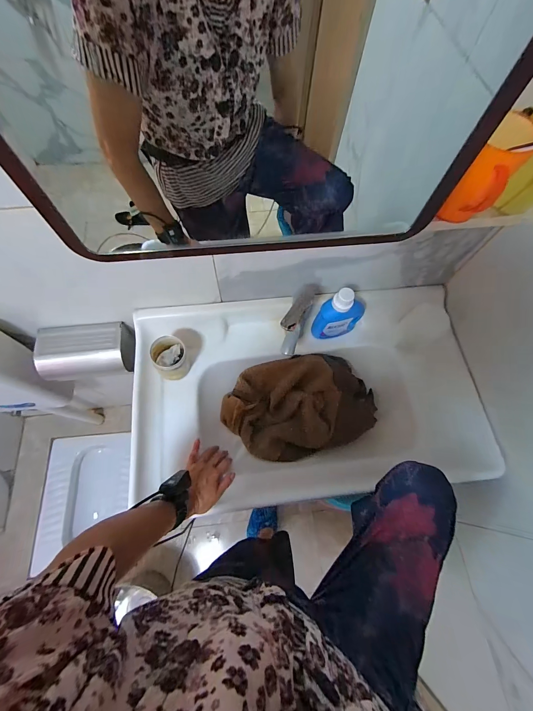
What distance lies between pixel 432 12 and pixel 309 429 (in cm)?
104.6

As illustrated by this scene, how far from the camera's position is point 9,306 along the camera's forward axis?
0.683 metres

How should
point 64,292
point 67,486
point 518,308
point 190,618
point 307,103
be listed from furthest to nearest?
point 307,103
point 67,486
point 64,292
point 518,308
point 190,618

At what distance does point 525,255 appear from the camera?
55.6 centimetres

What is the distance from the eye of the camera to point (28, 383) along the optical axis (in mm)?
817

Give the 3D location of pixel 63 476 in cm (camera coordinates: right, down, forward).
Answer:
(-94.9, 56.3, 135.1)

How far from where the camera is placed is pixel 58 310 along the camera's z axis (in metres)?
0.717

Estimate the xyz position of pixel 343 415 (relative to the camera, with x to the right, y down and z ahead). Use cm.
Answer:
(19.4, 15.2, 73.1)

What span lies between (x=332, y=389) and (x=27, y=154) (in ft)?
7.931

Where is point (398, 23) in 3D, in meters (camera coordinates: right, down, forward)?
(0.365, -0.918, 0.799)

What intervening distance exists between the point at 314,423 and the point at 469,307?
46.6cm

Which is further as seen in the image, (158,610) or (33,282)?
(33,282)

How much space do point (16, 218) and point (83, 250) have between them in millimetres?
294

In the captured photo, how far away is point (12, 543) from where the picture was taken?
1.245 metres

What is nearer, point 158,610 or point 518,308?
point 158,610

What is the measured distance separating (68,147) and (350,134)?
1.814 metres

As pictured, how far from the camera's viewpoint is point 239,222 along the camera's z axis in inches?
37.94

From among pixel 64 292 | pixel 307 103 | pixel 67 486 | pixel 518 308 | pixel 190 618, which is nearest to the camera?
pixel 190 618

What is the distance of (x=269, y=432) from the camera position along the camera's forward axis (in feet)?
2.417

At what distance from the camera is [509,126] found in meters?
0.365

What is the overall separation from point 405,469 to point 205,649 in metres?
0.398

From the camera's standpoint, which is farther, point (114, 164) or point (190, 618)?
point (114, 164)

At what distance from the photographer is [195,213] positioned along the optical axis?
87.2cm
